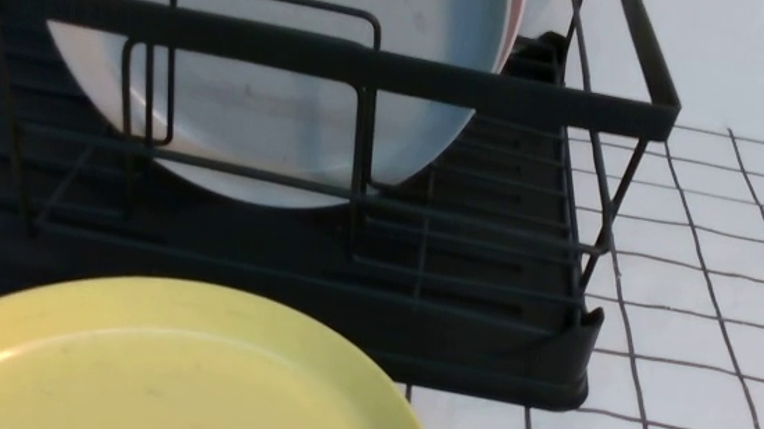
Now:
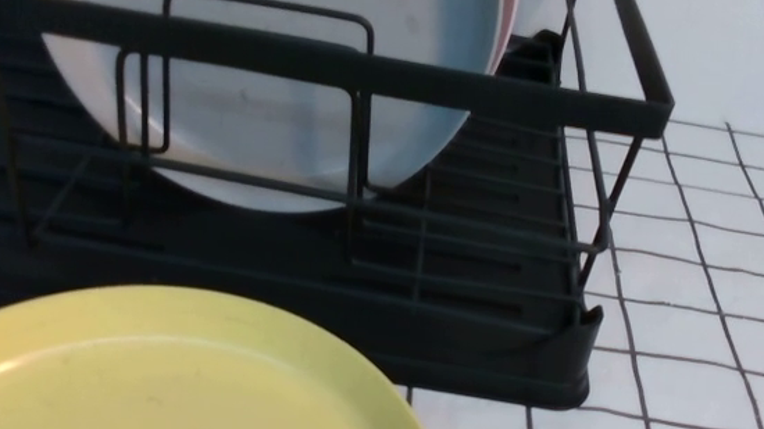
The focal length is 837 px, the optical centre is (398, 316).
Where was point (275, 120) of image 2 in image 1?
[280, 114]
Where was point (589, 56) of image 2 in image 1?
[594, 58]
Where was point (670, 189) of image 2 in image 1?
[671, 193]
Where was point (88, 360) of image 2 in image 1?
[87, 350]
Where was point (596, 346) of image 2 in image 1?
[596, 348]
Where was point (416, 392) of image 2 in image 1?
[415, 390]
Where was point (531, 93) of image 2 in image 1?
[536, 93]
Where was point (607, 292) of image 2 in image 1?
[608, 294]
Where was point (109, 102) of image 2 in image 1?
[113, 92]
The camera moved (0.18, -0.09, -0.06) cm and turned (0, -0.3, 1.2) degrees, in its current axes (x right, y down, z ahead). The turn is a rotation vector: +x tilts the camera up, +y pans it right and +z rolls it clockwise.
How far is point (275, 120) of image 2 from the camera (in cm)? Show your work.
Match in image 1: (280, 114)
Lens distortion: small
With the camera's turn undone = (280, 114) rotated by (0, 0.3, -1.2) degrees = (280, 117)
Disparity in x = 280 − 275 = 5 px, too small to triangulate
Depth ≈ 37.9 cm
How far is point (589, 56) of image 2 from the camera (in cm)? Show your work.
Match in image 1: (594, 58)
Lens distortion: small
With the camera's turn undone = (594, 58) rotated by (0, 0.3, -1.2) degrees = (593, 54)
Disparity in x = 593 − 589 = 4 px, too small to triangulate
Depth ≈ 55.8 cm
